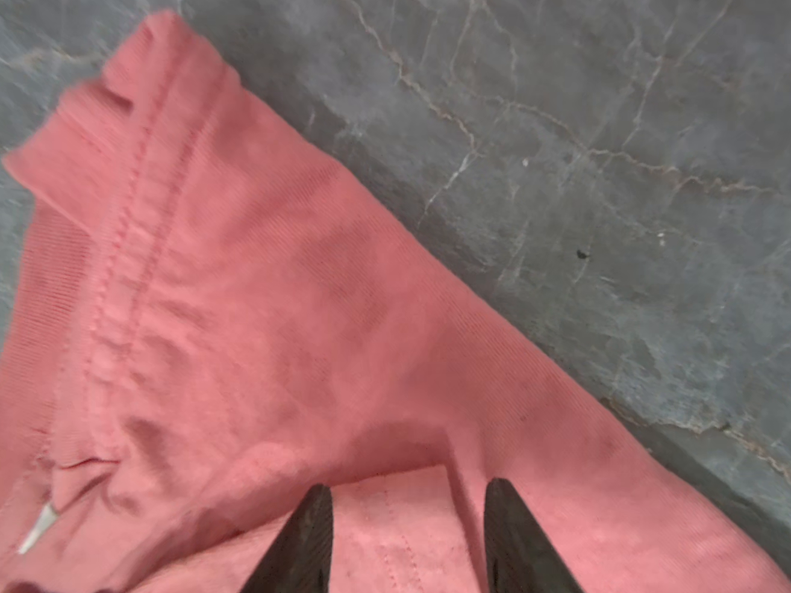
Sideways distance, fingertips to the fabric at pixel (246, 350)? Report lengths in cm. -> My estimate is 3.7 cm to the left.
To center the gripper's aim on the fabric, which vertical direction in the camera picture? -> Up, in its own frame.
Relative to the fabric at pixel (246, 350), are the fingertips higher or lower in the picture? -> The fingertips are lower in the picture.
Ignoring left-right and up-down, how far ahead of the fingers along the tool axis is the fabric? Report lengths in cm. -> That'd be 1.8 cm.
